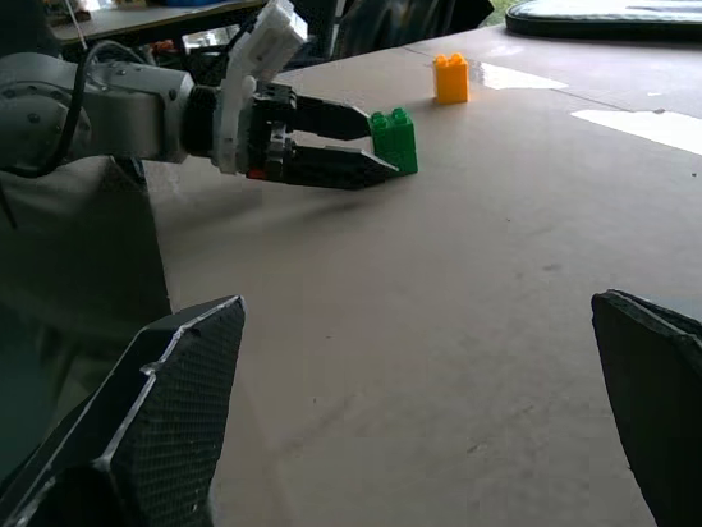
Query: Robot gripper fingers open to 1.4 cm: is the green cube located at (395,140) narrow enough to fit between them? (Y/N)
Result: N
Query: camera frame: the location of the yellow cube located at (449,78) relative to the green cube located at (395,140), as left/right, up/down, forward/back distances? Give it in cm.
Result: right: 5.8, up: 9.2, forward: 13.8
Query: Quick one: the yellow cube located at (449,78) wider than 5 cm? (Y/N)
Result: N
